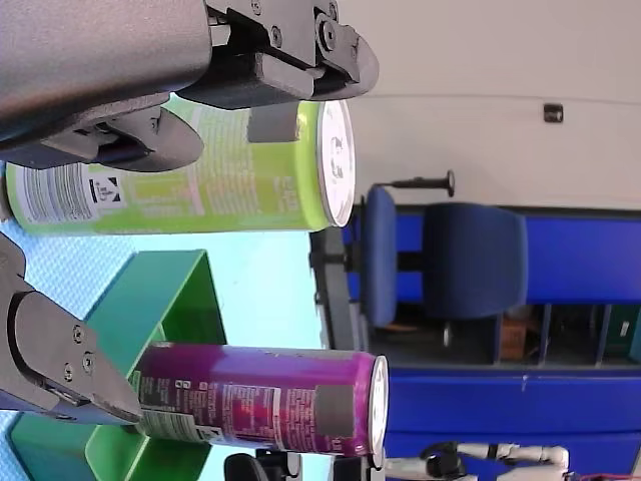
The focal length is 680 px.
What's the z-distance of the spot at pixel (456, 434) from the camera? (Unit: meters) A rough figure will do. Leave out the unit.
3.22
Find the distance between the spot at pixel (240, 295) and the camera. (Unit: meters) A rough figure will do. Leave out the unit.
0.57
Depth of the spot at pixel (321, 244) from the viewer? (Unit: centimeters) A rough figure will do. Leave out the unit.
266
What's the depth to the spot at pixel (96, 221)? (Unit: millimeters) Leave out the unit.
265
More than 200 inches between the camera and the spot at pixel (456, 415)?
No.
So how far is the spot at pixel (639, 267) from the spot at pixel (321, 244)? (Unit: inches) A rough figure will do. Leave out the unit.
58
